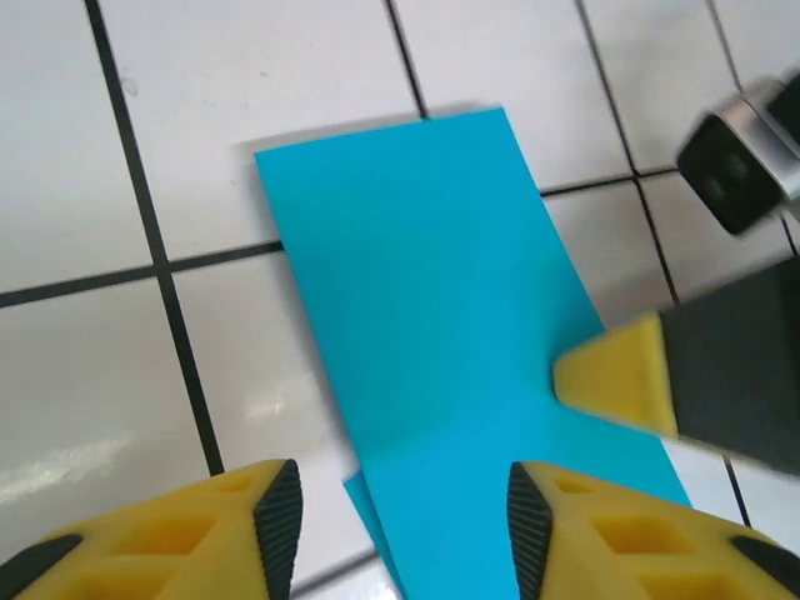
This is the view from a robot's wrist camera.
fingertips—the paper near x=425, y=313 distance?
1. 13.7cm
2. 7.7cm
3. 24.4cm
2
